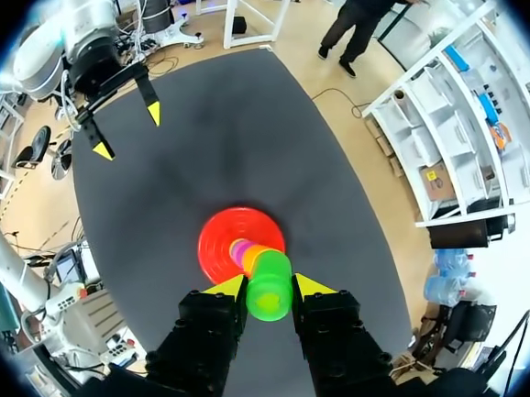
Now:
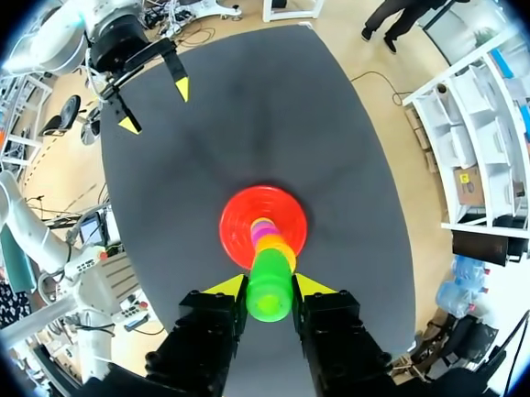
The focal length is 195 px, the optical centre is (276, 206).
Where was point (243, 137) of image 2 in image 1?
[213, 161]
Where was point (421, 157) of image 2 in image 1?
[386, 163]
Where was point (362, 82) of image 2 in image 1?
[322, 99]
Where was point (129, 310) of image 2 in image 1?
[116, 348]
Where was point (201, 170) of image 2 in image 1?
[174, 196]
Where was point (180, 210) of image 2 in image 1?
[156, 239]
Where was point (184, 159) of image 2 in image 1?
[157, 187]
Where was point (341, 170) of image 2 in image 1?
[311, 183]
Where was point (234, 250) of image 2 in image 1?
[214, 273]
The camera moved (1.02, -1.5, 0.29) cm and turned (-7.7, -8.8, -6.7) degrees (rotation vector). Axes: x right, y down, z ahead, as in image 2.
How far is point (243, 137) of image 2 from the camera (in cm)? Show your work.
In image 1: (213, 161)
Lens distortion: small
Without the rotation = (213, 161) rotated by (7.7, 8.8, 6.7) degrees = (250, 129)
Shift in y = 129 - 137 = -8 px, too small to triangulate
Depth by eye ≈ 38.5 cm
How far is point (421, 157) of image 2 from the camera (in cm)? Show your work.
In image 1: (386, 163)
Lens distortion: too large to triangulate
Depth by eye ≈ 121.7 cm
